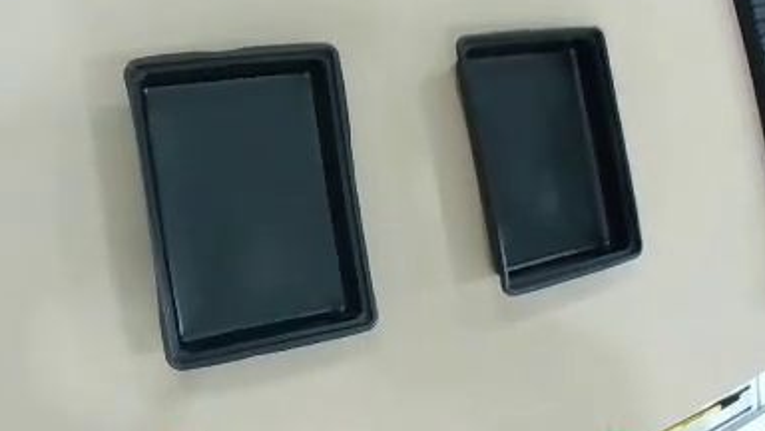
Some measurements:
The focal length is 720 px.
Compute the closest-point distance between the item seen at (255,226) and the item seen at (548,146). 0.088 m.
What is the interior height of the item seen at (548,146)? 0.029 m.
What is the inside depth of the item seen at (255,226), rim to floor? 0.029 m.
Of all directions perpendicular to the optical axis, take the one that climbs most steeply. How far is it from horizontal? 22°.
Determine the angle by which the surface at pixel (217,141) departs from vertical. 90°.
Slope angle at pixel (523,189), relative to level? 0°.
